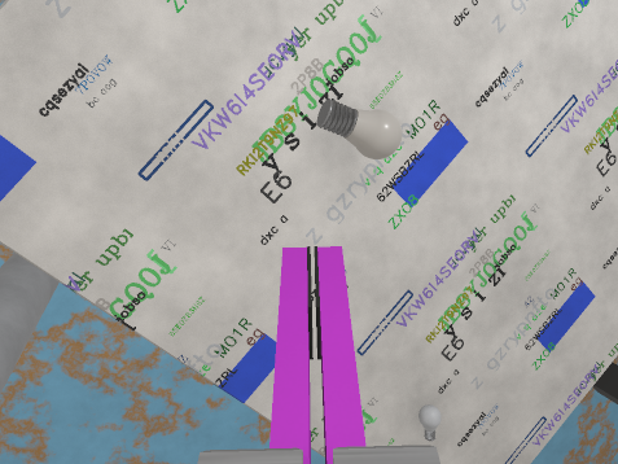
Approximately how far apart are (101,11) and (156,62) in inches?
2.00

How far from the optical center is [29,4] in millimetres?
334

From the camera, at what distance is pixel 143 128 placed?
0.377 metres

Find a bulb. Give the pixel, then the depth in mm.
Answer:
[363,128], 396 mm

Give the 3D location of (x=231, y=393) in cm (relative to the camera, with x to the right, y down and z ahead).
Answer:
(-7.3, 15.1, 45.5)

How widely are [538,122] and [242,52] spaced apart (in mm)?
314

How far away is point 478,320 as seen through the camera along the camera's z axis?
1.738ft

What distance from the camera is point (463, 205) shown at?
0.489 m

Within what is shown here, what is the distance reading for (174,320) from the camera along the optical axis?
0.421 metres

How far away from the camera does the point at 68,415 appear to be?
1094 millimetres

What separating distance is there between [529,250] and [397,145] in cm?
22.8

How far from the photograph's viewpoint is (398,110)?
0.442 m

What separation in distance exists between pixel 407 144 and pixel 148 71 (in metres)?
0.239

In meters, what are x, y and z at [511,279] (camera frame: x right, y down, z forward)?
(0.224, 0.052, 0.531)

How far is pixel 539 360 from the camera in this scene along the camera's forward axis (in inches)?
22.56
